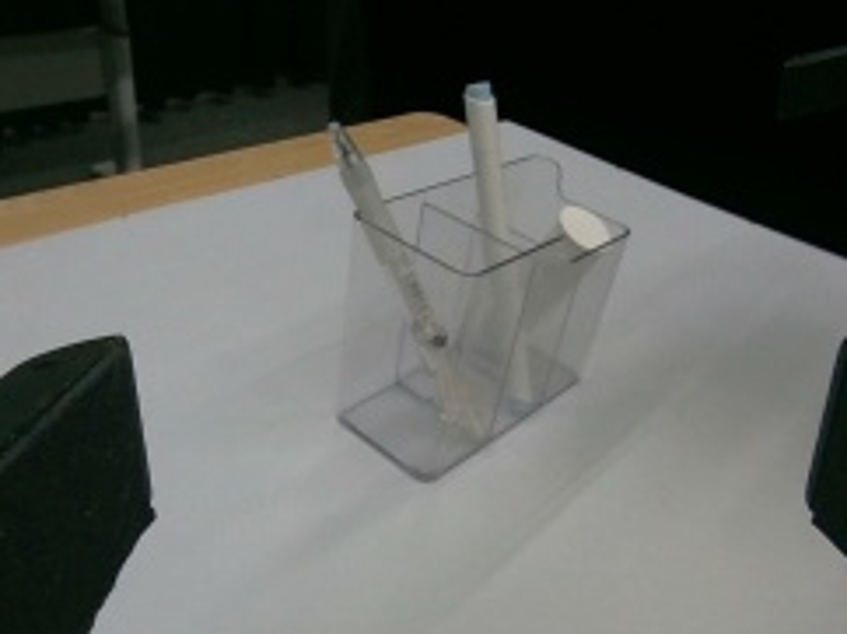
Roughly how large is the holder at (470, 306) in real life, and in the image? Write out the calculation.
True size ≈ 14.7 cm
Opposite edges: (341, 385), (593, 213)
Size in pixels = √((593 − 341)² + (385 − 213)²) = 305 px
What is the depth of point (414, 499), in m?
0.320
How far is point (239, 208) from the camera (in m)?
0.509
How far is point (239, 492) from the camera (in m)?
0.309
